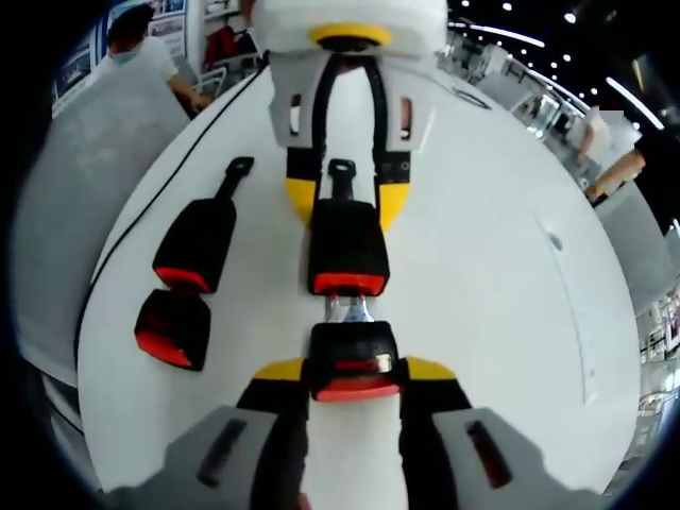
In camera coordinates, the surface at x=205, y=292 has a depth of 135 mm.
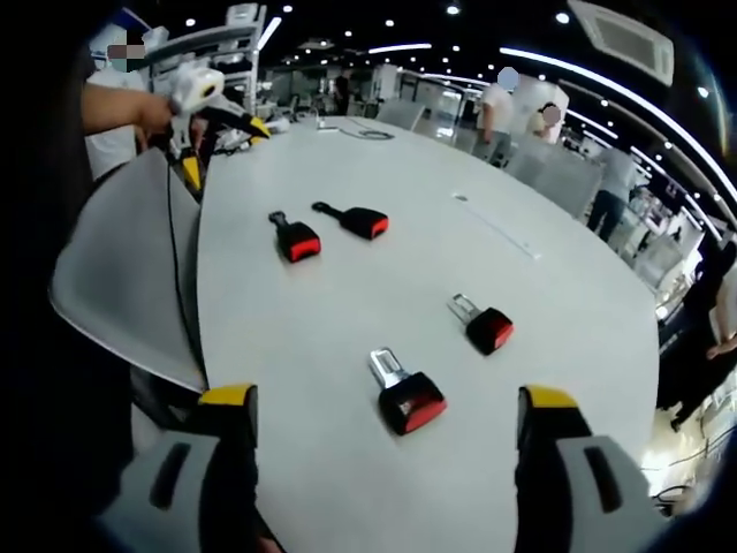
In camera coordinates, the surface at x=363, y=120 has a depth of 1519 mm.
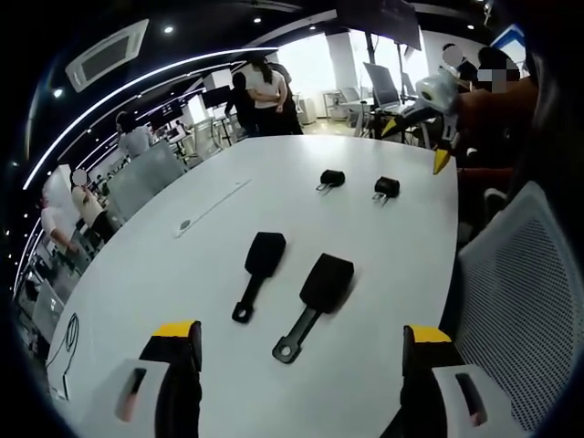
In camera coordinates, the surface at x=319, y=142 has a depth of 693 mm.
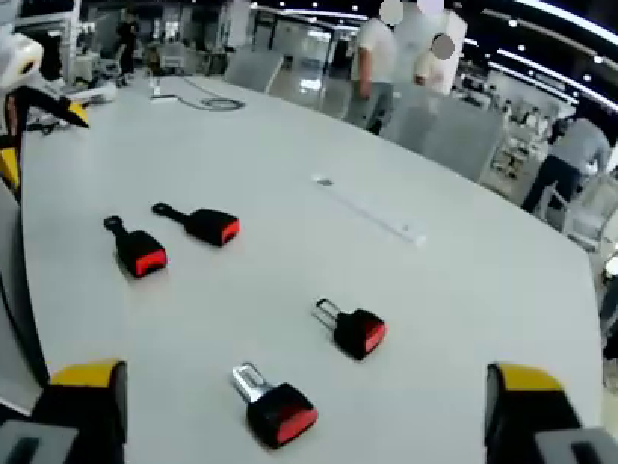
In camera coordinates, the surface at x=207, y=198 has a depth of 538 mm.
